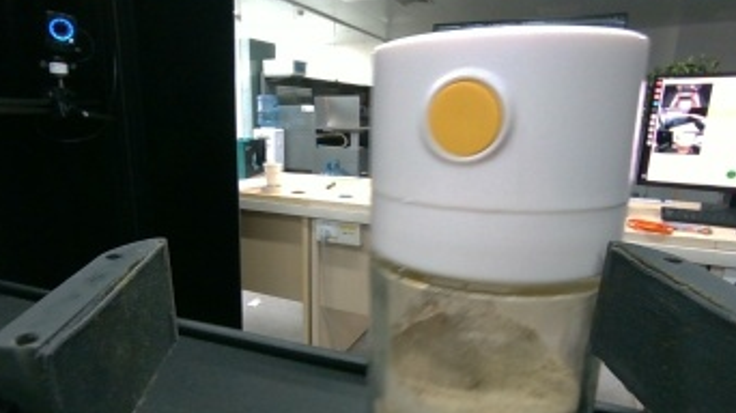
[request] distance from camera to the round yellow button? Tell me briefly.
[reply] That's 10 centimetres.
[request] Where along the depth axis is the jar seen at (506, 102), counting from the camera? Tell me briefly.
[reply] Approximately 10 centimetres.
